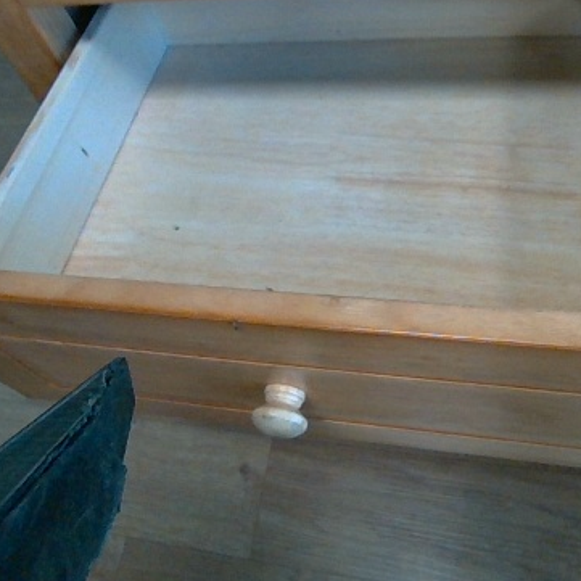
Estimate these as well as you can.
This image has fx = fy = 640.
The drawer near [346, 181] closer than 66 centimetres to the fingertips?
Yes
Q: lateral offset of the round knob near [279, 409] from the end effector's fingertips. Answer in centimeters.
3.1 centimetres to the left
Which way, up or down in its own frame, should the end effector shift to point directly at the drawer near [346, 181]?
Down
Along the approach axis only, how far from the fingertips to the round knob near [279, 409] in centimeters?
About 12.7 centimetres
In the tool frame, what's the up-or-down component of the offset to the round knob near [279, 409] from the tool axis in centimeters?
13.8 centimetres down
